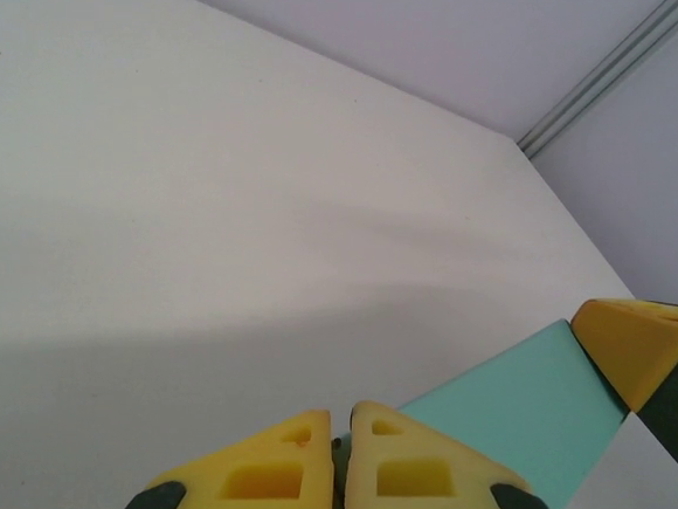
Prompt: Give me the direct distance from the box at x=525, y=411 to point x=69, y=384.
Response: 14.9 centimetres.

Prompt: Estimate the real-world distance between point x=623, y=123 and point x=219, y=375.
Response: 73.7 centimetres.

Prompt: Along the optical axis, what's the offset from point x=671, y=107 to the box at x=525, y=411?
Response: -51.1 centimetres.

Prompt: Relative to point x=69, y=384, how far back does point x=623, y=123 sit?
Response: 53.7 centimetres.

